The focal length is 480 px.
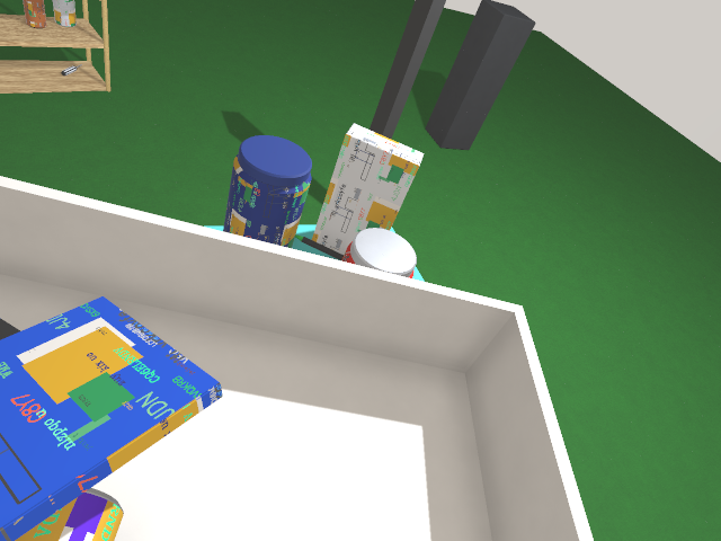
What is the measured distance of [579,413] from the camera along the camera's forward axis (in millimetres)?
1558

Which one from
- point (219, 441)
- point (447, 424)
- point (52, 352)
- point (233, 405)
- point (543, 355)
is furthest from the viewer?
point (543, 355)

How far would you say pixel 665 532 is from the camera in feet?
4.392

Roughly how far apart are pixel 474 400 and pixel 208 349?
0.297 m

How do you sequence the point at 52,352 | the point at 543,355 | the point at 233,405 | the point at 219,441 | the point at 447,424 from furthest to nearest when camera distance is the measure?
the point at 543,355, the point at 447,424, the point at 233,405, the point at 219,441, the point at 52,352

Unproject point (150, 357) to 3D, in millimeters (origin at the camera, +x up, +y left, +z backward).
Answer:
(-64, 153, -348)

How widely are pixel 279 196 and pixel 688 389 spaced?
6.366 feet

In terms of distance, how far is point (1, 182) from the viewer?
41.2 cm

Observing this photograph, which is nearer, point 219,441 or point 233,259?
point 219,441

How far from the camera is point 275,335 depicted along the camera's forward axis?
533 millimetres

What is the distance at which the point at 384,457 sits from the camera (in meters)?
0.470

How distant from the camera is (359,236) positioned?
55.4cm

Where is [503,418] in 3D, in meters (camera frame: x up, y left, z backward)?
(-0.147, -0.142, -0.476)

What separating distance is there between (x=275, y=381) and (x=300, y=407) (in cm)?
3.8

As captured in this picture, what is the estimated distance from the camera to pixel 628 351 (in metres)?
1.868

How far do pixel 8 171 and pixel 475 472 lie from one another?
1706mm

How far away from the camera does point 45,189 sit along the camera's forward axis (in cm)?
42.1

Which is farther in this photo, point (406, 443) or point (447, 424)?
point (447, 424)

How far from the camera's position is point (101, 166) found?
168.4cm

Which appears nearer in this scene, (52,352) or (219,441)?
(52,352)

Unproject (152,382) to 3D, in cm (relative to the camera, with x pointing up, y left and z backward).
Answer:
(-7.7, 14.2, -32.7)

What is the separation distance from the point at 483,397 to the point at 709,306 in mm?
2372

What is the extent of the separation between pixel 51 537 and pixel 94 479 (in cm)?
6.2
